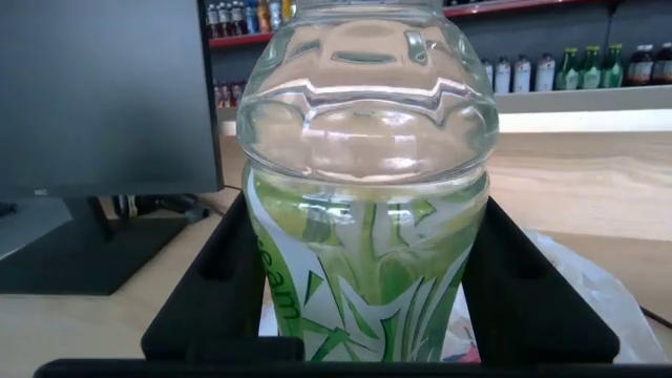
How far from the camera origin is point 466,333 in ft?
0.980

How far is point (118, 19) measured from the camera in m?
0.397

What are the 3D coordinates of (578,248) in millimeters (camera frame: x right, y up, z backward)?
(297, -72, -417)

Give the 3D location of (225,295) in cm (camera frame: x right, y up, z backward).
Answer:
(-2.4, -2.3, -7.5)

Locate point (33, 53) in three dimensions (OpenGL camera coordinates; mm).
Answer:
(-372, 169, -424)

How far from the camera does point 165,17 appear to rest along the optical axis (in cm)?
38.8

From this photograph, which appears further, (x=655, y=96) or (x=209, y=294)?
(x=655, y=96)

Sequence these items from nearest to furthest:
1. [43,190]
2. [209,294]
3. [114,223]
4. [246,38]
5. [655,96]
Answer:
[209,294] → [655,96] → [43,190] → [114,223] → [246,38]

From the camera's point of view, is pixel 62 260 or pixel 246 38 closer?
pixel 62 260

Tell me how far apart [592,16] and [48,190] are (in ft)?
6.381

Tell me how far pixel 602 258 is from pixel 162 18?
0.574m

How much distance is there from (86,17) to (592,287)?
0.581m

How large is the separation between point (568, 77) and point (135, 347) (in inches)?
69.20

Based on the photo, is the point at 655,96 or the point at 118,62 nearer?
the point at 655,96

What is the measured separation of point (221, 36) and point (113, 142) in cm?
160.8

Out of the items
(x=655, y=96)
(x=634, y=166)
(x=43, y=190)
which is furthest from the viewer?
(x=43, y=190)

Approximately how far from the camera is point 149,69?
0.401 metres

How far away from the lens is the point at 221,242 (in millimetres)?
90

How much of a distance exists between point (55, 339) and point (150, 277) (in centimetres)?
10.9

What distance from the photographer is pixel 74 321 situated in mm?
377

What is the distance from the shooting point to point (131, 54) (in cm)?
40.2

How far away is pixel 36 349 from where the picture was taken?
1.132 feet

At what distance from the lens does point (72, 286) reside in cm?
42.4
